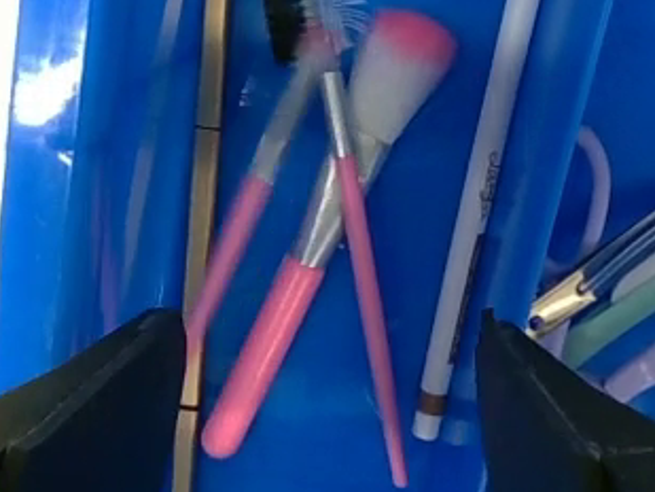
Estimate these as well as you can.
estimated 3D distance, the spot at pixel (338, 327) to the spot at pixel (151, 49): 9.1 centimetres
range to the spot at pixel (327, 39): 20.1 centimetres
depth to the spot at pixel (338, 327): 22.2 centimetres
